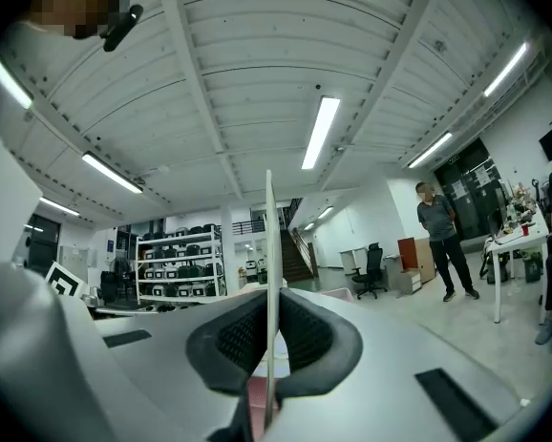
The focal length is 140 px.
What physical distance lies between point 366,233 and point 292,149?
9.737ft

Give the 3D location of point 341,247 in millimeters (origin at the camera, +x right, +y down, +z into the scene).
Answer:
(2301, 953, 4784)

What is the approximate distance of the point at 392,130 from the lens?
6.183 feet

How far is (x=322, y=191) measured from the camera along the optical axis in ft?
11.637

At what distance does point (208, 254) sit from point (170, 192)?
168.0 cm

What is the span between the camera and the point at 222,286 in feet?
9.194

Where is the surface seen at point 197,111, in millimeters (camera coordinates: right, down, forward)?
(-939, -1288, 1333)

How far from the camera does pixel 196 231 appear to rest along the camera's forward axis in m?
2.939

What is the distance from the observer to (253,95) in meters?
1.307

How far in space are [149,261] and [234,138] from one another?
10.632 ft

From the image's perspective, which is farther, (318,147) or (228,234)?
(228,234)

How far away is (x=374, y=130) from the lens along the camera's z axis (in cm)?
191.5

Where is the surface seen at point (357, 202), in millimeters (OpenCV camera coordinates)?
(2317, -510, 3744)

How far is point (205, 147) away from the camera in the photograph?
192.3cm

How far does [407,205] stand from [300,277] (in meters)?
3.993

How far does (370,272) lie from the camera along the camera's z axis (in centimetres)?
271.2

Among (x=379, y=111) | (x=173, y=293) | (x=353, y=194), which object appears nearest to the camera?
(x=379, y=111)

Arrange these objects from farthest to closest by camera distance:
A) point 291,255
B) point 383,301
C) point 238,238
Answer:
point 238,238 > point 291,255 > point 383,301

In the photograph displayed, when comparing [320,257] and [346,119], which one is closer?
[346,119]

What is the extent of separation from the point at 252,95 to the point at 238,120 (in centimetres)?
38.9

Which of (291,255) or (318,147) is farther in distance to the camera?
(291,255)

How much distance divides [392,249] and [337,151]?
2541mm

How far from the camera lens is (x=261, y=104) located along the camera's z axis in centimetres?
143.2
